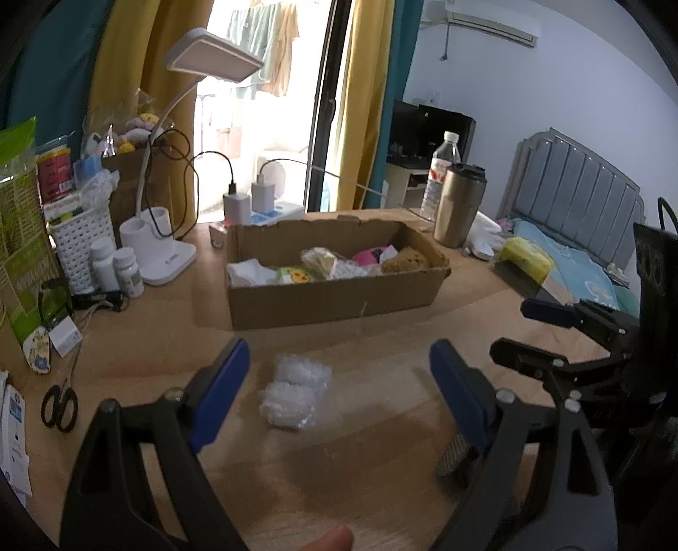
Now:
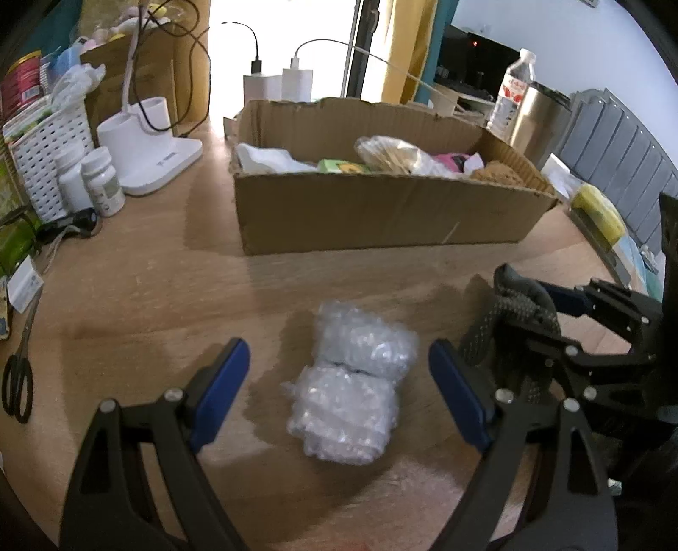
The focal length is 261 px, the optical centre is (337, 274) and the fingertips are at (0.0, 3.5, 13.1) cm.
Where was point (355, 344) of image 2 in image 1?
[293, 370]
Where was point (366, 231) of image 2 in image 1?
[305, 313]
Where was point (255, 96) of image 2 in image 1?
[233, 218]
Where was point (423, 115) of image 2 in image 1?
[351, 223]
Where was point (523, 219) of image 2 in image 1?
[422, 289]
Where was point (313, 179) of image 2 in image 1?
[269, 289]
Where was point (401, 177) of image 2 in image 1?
[322, 282]
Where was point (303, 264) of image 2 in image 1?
[268, 335]
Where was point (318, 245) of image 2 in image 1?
[277, 324]
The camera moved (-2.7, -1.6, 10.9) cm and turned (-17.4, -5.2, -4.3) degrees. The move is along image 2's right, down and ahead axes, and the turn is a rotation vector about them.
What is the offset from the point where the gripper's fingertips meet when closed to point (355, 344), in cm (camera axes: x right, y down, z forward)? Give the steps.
Match in image 1: (293, 370)
Lens distortion: too large to triangulate
Depth: about 10.4 cm
Right of the camera = (x - centre x) * depth / focal length = (355 - 337) * 10.4 / 261 = 0.7 cm
Down from the camera = (y - centre y) * depth / focal length = (344 - 274) * 10.4 / 261 = 2.8 cm
From the fingertips = (right, down, depth) - fingertips = (0.7, 2.8, 10.4) - (0.0, 3.5, 13.1) = (0.7, -0.7, -2.7) cm
Between the fingers? maybe
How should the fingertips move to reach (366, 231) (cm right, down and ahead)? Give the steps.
Match in image 1: (305, 313)
Lens distortion: small
Corrected for the turn = (305, 313) rotated by (17.4, 5.2, 4.3) degrees = (329, 232)
Shift in x = 329 - 366 = -37 px
Pixels from centre = 329 - 337 = -8 px
Depth = (focal length * move right - pixels from centre * move ahead) / shift = (261 * (-2.7) - (-8) * 10.9) / (-37) = (-704.7 - (-87.2)) / (-37) = -617.5 / (-37) = 16.7 cm
Right of the camera = (x - centre x) * depth / focal length = (366 - 337) * 16.7 / 261 = 1.9 cm
Down from the camera = (y - centre y) * depth / focal length = (231 - 274) * 16.7 / 261 = -2.8 cm
From the fingertips = (right, down, depth) - fingertips = (1.9, -2.8, 16.7) - (0.0, 3.5, 13.1) = (1.9, -6.3, 3.6) cm
Between the fingers? no
